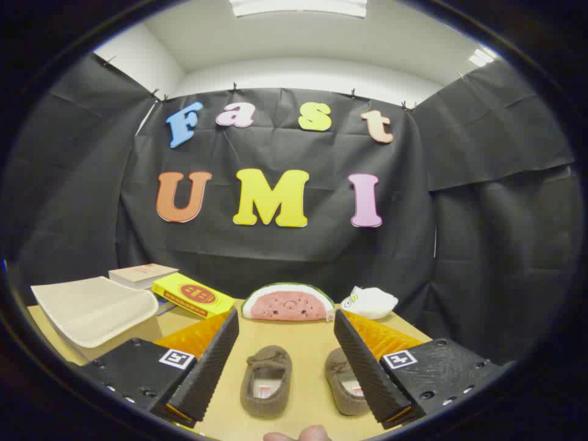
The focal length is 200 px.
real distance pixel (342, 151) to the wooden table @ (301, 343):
983 millimetres
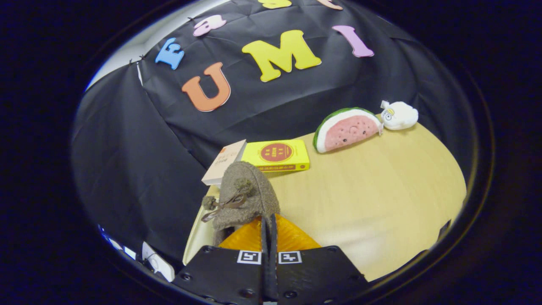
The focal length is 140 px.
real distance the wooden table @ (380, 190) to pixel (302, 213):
253 millimetres
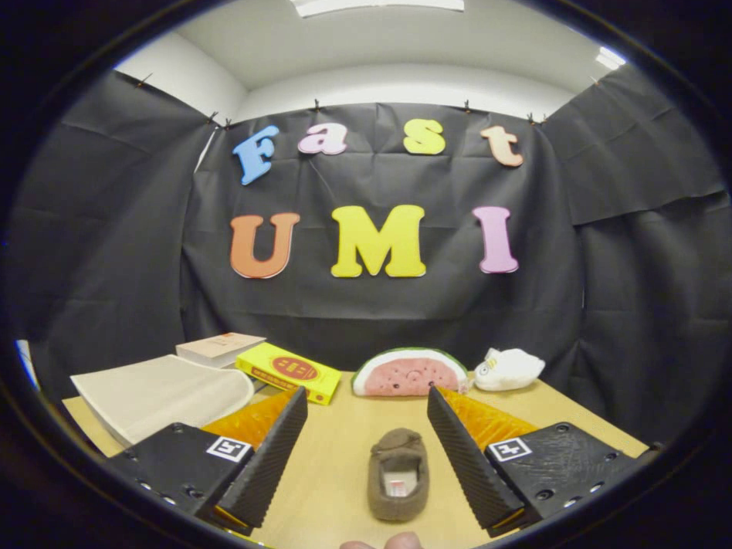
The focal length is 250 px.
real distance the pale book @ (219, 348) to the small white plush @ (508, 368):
797 millimetres
